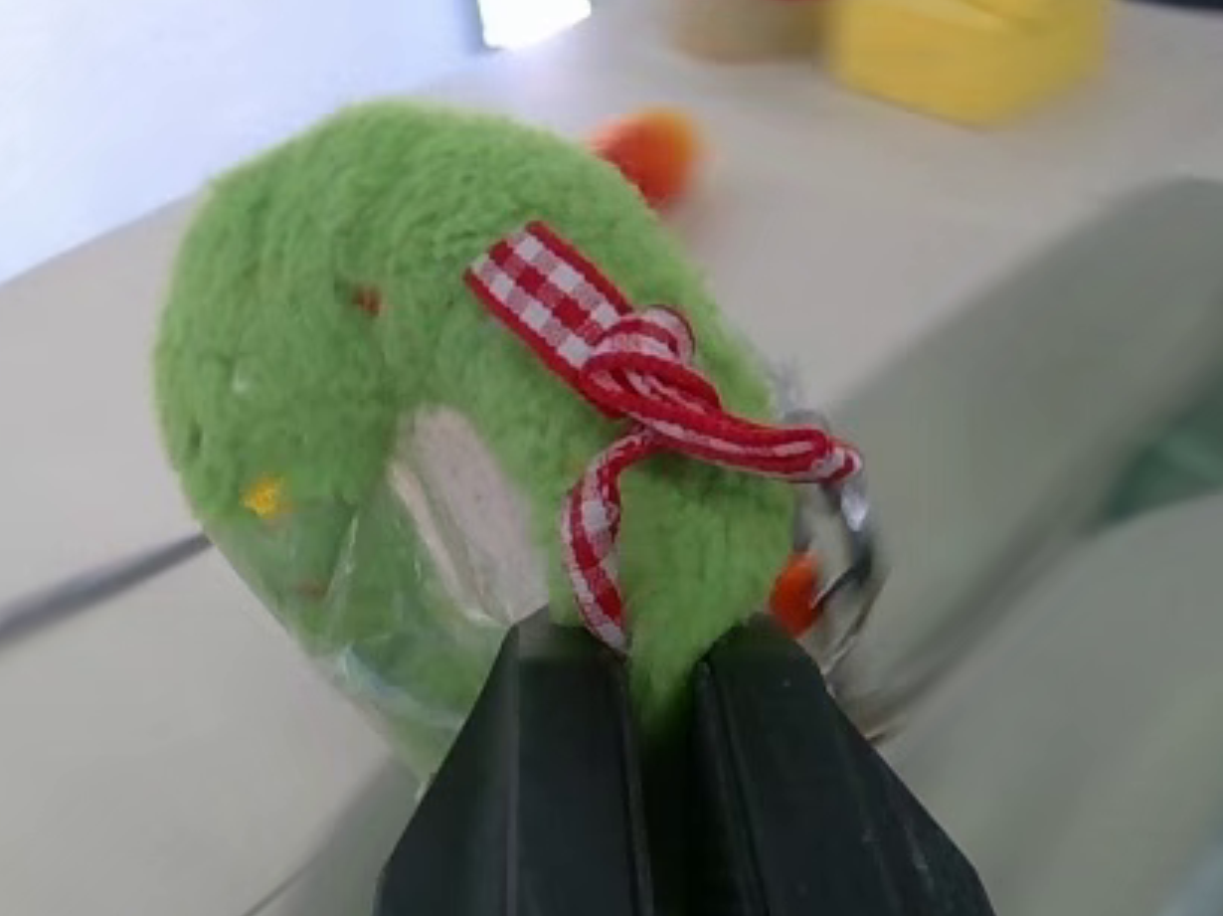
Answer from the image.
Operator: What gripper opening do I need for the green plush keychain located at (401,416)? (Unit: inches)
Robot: approx. 2.0 in
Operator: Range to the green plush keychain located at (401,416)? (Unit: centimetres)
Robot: approx. 9.4 cm
